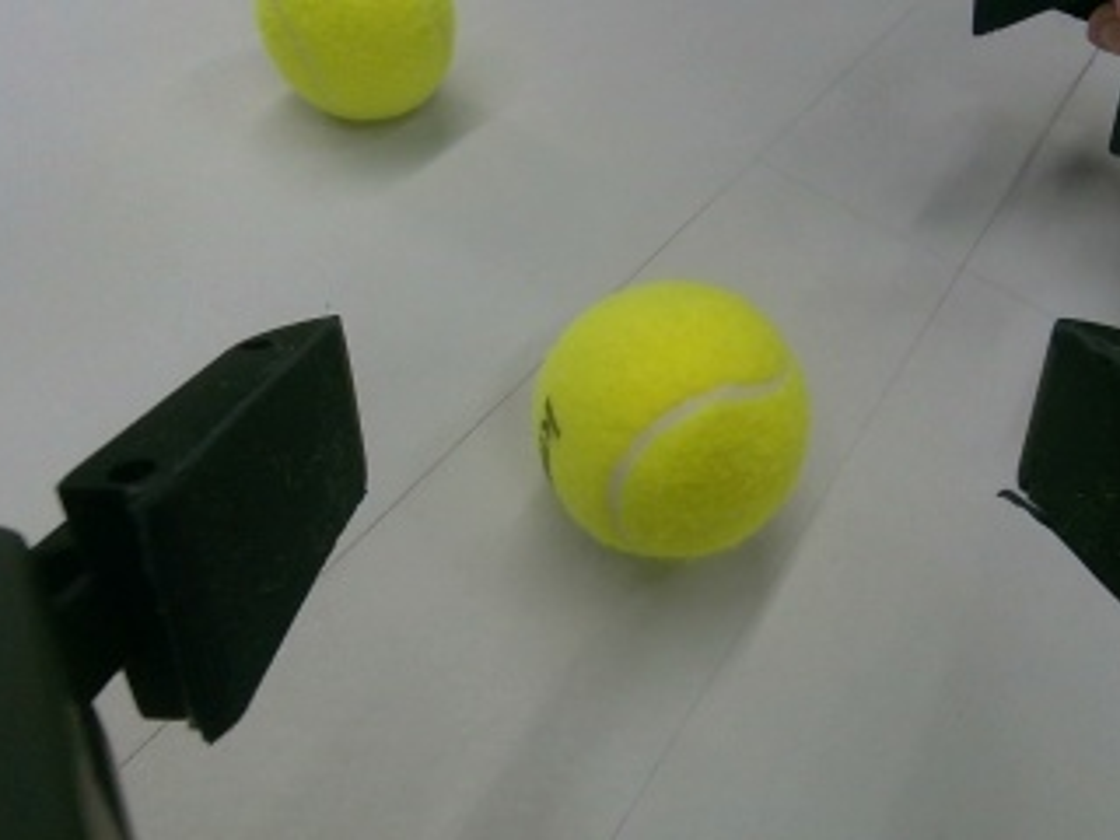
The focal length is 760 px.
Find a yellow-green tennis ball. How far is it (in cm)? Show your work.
Location: (358, 50)
Opposite edges: (271, 59), (449, 59)
Size in pixels = 449 - 271 = 178 px
True size ≈ 5.9 cm
Depth = focal length * true size / size in pixels = 760 * 5.9 / 178 = 25.2 cm
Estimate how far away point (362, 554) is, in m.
0.19
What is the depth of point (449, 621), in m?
0.18
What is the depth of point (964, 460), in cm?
23.6
